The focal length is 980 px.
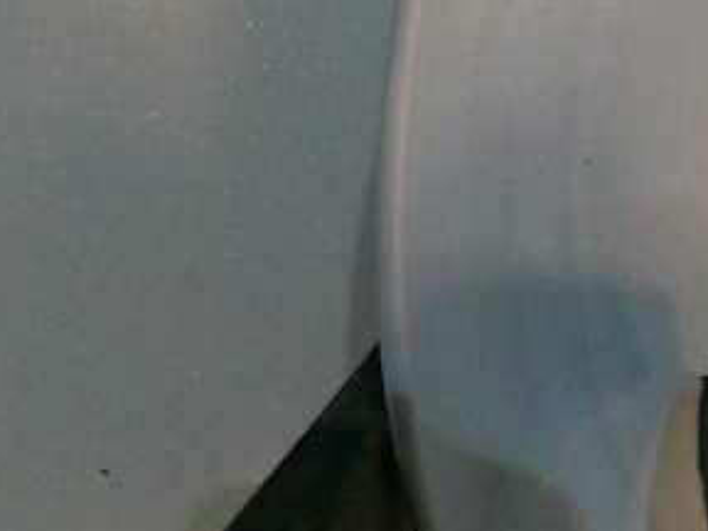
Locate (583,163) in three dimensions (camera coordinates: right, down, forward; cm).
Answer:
(2.3, -1.0, 9.7)

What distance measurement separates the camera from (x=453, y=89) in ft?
0.297

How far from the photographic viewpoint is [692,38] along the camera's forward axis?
0.098m

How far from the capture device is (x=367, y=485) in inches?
3.14

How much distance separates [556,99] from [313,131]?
25mm

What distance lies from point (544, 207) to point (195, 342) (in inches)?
1.53

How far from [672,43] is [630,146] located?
12mm

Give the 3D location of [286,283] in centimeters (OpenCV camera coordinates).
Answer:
(-0.7, 0.2, 10.5)

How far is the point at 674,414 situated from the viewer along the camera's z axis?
104 millimetres

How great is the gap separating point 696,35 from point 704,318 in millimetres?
30

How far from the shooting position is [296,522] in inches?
2.99

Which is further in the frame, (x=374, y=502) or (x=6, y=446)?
(x=6, y=446)

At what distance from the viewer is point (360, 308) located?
0.105 meters

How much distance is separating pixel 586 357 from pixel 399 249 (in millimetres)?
25

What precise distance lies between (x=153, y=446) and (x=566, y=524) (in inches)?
1.72

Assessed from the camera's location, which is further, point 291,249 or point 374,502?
point 291,249

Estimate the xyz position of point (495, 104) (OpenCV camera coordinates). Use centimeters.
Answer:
(1.4, -1.6, 9.3)

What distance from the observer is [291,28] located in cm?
10.0

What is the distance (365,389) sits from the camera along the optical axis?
91 mm

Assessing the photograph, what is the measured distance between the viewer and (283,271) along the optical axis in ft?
0.343
